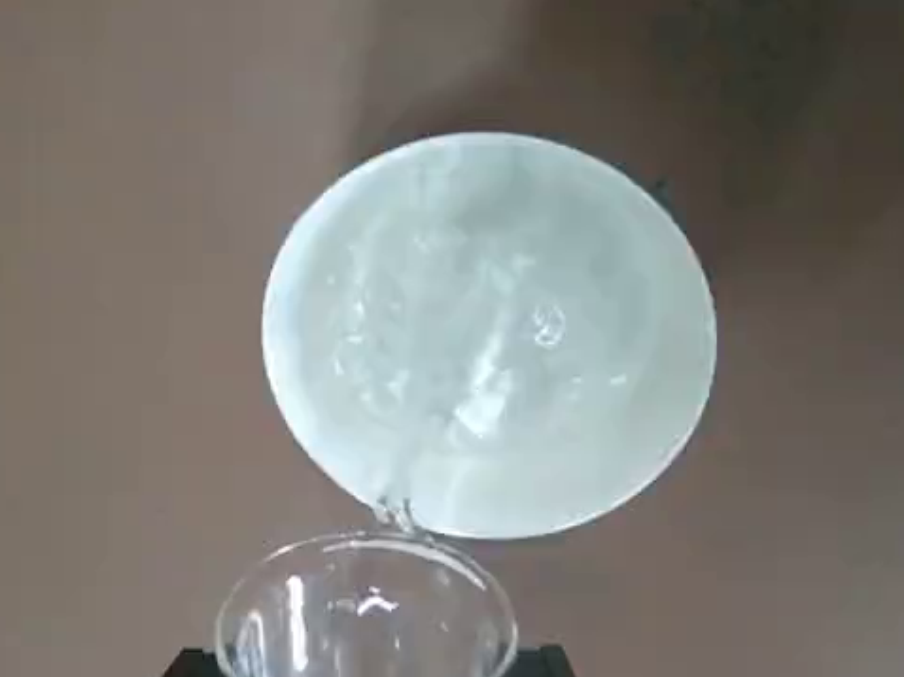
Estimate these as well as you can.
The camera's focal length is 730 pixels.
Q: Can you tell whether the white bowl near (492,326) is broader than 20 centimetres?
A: No.
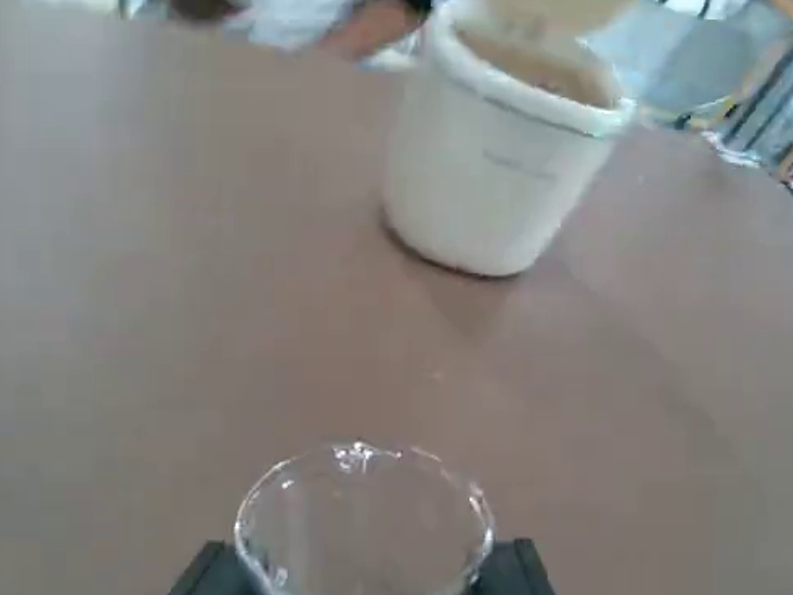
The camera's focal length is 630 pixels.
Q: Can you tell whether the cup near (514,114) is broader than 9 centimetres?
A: Yes.
